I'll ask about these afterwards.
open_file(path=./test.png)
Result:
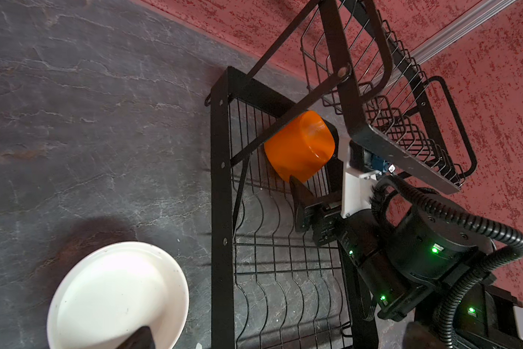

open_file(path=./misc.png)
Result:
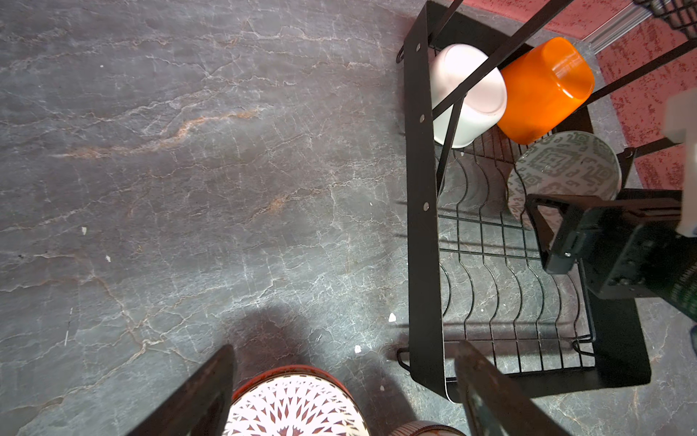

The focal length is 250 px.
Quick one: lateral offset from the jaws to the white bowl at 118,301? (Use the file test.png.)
left by 165 millimeters
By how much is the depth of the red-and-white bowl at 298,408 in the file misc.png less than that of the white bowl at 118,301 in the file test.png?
67 millimeters
